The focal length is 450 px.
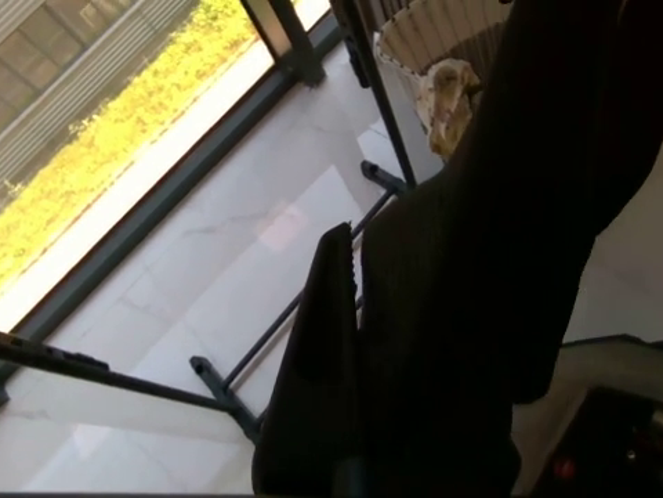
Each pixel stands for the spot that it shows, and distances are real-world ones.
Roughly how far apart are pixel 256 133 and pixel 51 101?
1.70 m

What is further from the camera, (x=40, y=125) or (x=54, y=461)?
(x=40, y=125)

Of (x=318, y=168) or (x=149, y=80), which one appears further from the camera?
(x=149, y=80)

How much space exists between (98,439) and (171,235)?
17.45 inches

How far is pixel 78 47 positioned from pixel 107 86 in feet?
0.69

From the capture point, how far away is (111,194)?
245.8 centimetres

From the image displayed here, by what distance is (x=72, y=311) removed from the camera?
1.00 meters

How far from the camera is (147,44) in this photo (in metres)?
2.31

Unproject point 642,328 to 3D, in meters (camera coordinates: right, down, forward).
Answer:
(0.534, 0.136, 0.781)

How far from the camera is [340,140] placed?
1.03m

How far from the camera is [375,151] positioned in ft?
3.27

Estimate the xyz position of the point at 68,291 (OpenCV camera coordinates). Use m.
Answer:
(-0.592, 0.094, 0.992)

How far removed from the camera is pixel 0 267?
2.34m

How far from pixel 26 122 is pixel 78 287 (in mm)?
1669

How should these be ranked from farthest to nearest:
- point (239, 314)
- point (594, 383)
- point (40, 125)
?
point (40, 125), point (239, 314), point (594, 383)

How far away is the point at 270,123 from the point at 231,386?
618 mm

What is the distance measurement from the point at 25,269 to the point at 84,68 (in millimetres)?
1127

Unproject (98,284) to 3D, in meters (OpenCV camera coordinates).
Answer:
(-0.537, 0.081, 1.021)

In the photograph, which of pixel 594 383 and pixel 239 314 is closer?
pixel 594 383

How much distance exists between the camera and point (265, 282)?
35.94 inches

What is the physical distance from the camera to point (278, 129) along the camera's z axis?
1.08 metres

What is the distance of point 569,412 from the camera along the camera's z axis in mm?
653

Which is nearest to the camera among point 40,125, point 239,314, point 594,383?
point 594,383
